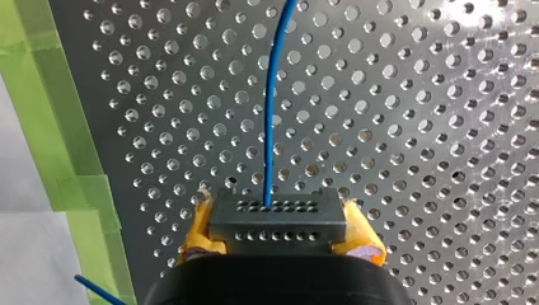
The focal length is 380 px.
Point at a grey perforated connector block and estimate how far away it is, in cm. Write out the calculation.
Pixel: (296, 226)
Edge pixels: (210, 222), (344, 221)
Apparent size = √((344 - 210)² + (222 - 221)²) = 134 px
Physical size ≈ 4.0 cm
Depth = focal length × physical size / apparent size = 380 × 4.0 / 134 = 11.3 cm
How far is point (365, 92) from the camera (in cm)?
25.8
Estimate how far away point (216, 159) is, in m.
0.279
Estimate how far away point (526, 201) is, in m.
0.272
